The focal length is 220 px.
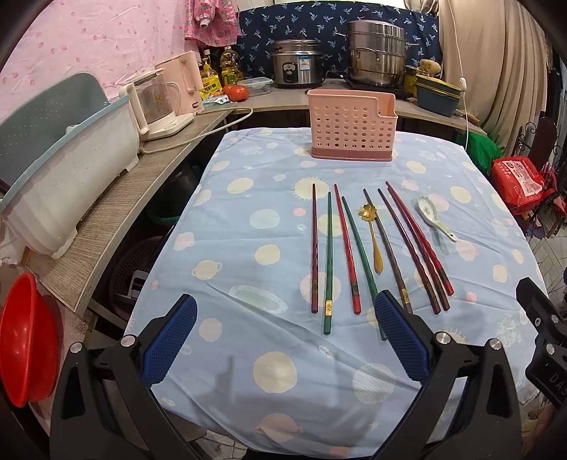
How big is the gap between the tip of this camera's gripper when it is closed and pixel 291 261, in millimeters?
154

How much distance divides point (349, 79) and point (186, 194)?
905mm

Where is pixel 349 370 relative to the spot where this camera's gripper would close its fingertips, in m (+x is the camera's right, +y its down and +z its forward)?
(0.067, 0.109, 0.051)

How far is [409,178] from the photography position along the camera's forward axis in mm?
381

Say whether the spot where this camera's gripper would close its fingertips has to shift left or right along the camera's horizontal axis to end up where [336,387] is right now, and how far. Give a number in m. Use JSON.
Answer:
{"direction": "right", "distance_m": 0.053}

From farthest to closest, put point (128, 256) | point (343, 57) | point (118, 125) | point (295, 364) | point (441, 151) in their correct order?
point (343, 57) → point (128, 256) → point (441, 151) → point (118, 125) → point (295, 364)

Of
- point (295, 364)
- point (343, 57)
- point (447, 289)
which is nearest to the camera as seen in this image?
point (295, 364)

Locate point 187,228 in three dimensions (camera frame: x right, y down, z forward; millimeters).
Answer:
(-167, -1, 351)

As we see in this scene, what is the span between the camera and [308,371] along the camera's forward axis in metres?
0.187

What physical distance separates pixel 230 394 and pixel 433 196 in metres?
0.443

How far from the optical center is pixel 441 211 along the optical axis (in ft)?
1.025

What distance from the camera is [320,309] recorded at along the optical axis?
23.4cm

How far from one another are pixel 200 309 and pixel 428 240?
1.096ft

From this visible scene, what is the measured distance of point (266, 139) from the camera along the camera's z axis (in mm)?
553

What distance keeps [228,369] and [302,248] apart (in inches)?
7.22

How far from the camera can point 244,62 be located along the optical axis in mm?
1045

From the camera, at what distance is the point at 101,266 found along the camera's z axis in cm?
24.1

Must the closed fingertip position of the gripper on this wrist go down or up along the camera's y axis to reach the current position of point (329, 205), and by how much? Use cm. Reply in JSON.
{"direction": "up", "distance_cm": 7.5}

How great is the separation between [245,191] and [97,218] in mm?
308

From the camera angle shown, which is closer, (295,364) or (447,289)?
(295,364)

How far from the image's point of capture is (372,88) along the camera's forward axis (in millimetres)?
746

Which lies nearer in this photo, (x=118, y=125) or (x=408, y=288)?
(x=408, y=288)

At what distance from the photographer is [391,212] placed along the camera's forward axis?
0.322m

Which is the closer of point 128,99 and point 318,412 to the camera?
point 318,412

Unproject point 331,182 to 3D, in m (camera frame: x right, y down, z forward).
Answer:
(0.088, -0.087, 0.393)

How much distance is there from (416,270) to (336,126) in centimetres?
31.5

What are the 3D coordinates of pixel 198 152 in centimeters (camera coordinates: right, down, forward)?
(-31.6, -28.7, 73.2)
